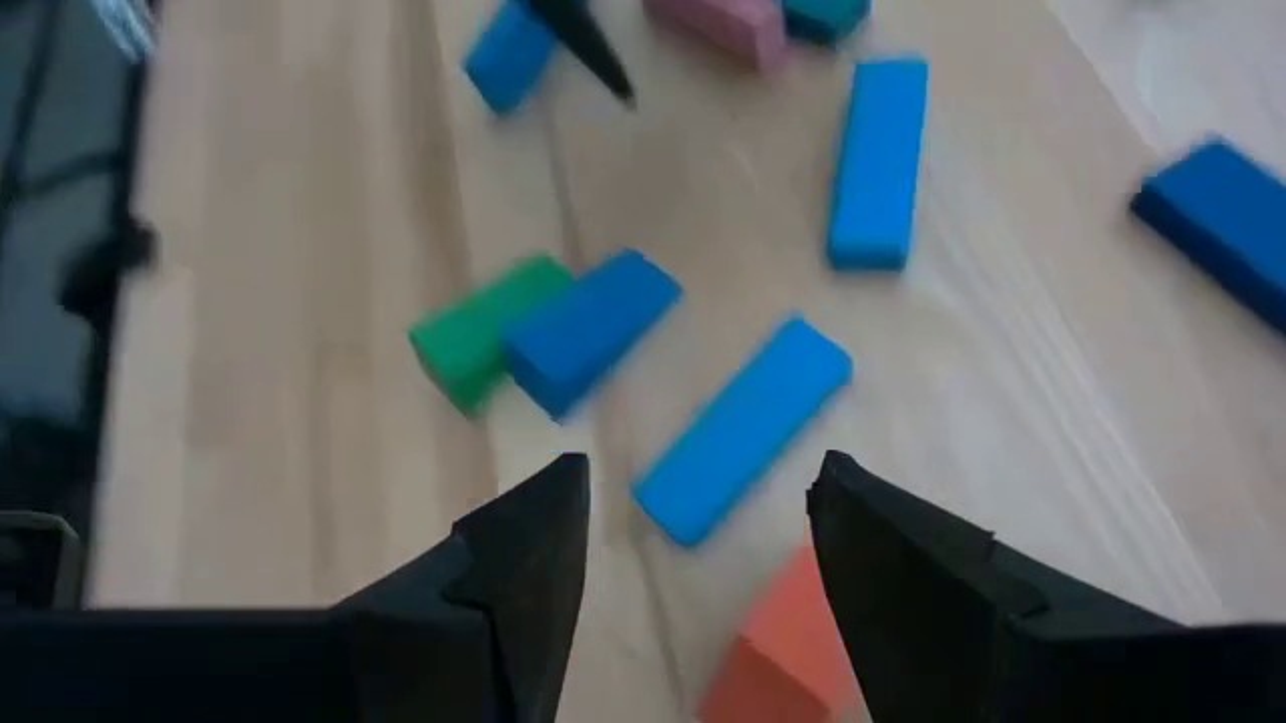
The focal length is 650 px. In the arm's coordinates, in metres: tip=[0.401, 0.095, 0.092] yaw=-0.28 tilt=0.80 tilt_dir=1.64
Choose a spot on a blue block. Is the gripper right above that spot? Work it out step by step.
Blue block: at (766, 404)
Where the gripper would land: (787, 542)
Offset right in the image ≈ -0.001 m
Offset up in the image ≈ 0.039 m
Image right, in the arm's axes = (cos(yaw), sin(yaw)) = (cos(-0.28), sin(-0.28)) = (0.961, -0.276)
Image up, in the arm's axes = (-sin(yaw), cos(yaw)) = (0.276, 0.961)
Move = offset right × image right + offset up × image up = -0.001 × (0.961, -0.276) + 0.039 × (0.276, 0.961) = (0.010, 0.038) m
Goal = tip + move = (0.401, 0.095) + (0.010, 0.038) = (0.411, 0.133) m
Distance to move = √(0.010² + 0.038²) = 0.039 m
Lined up (within 0.02 m)? 0.039 ≥ 0.02, so no
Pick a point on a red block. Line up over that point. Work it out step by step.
Red block: at (784, 683)
Where the gripper would land: (787, 542)
Offset right in the image ≈ 0.000 m
Offset up in the image ≈ -0.036 m
Image right, in the arm's axes = (cos(yaw), sin(yaw)) = (cos(-0.28), sin(-0.28)) = (0.961, -0.276)
Image up, in the arm's axes = (-sin(yaw), cos(yaw)) = (0.276, 0.961)
Move = offset right × image right + offset up × image up = 0.000 × (0.961, -0.276) + (-0.036) × (0.276, 0.961) = (-0.010, -0.035) m
Goal = tip + move = (0.401, 0.095) + (-0.010, -0.035) = (0.391, 0.060) m
Distance to move = √((-0.010)² + (-0.035)²) = 0.036 m
Lined up to begin with (within 0.02 m)? 0.036 ≥ 0.02, so no
